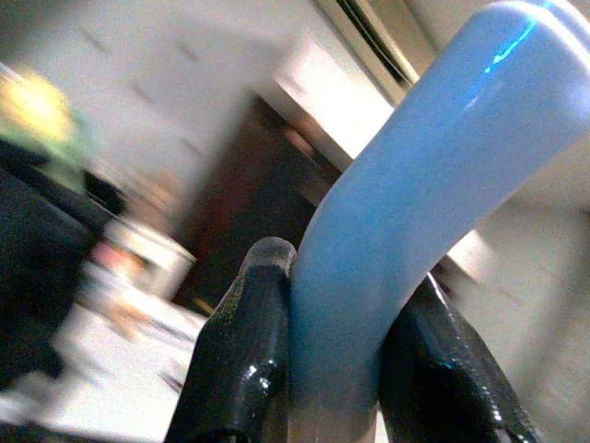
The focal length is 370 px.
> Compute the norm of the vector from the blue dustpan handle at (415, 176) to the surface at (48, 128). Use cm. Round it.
38 centimetres.
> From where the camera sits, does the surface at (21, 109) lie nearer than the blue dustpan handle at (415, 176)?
No.
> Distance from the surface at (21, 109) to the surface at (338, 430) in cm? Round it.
37 centimetres.
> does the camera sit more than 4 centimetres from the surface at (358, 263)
Yes.
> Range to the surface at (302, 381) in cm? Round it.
7 centimetres.
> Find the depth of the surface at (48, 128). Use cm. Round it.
34 centimetres.
